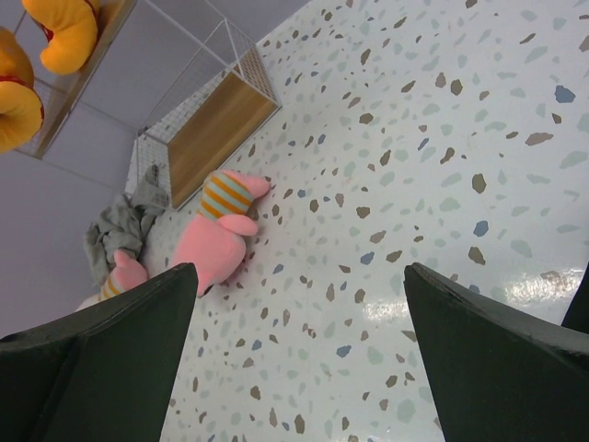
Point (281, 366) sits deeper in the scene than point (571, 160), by 5 inches.
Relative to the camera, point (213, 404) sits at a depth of 19 inches.
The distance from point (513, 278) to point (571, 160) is 4 inches.
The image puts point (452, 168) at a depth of 14 inches.
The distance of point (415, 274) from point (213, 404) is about 18 inches.
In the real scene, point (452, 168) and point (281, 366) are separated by 12 inches, point to point.
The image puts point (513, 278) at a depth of 12 inches.
